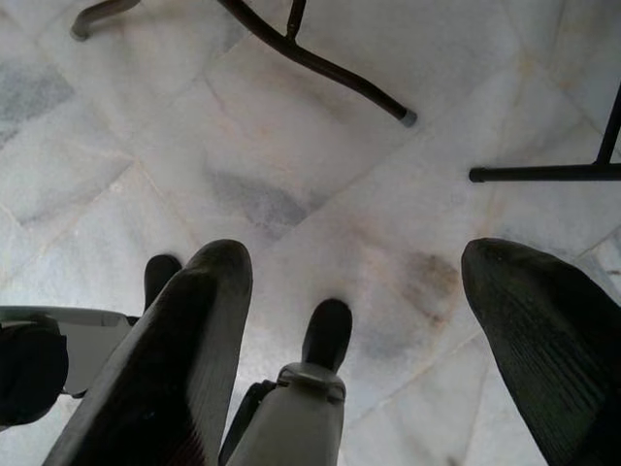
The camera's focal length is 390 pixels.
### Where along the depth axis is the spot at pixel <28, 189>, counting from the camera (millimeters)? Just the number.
720

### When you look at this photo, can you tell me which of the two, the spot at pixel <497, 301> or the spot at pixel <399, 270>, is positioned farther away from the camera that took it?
spot at pixel <399, 270>

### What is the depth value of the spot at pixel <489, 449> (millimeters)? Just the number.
628

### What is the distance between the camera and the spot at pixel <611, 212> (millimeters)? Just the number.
628

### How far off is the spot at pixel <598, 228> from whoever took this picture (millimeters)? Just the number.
629

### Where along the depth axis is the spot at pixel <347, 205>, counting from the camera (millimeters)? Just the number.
662

